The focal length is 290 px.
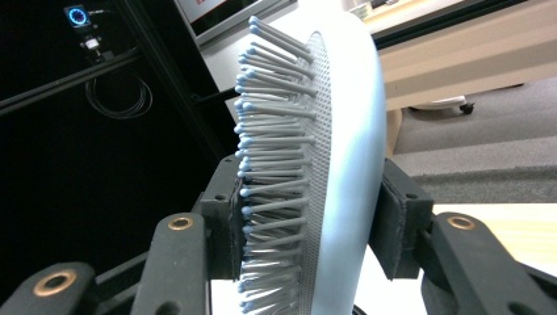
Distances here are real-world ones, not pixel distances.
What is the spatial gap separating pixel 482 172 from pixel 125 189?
156.6 cm

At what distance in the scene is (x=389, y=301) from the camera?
0.27 m

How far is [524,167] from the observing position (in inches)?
44.11

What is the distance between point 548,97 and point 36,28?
2.28m

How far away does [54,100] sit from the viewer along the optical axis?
1102 millimetres

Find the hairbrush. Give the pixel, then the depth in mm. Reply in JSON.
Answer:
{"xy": [342, 150], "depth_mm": 69}

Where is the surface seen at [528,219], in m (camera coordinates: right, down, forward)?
(0.265, 0.066, 0.299)

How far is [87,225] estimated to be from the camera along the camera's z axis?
1178mm

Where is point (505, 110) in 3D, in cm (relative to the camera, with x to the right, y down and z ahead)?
(117.1, -23.8, 145.9)

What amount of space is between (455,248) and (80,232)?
1.42 meters

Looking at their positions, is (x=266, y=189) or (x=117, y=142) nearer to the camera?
(x=266, y=189)

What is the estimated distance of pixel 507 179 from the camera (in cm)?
111.0

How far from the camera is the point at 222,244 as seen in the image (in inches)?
3.00

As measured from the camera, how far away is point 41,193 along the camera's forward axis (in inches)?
41.93

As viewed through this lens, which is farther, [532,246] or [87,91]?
[87,91]

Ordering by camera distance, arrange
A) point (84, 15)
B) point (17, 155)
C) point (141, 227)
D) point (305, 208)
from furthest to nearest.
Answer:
point (141, 227) > point (84, 15) > point (17, 155) > point (305, 208)

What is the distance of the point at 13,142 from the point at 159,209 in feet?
2.04

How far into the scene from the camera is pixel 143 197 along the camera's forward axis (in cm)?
136.1
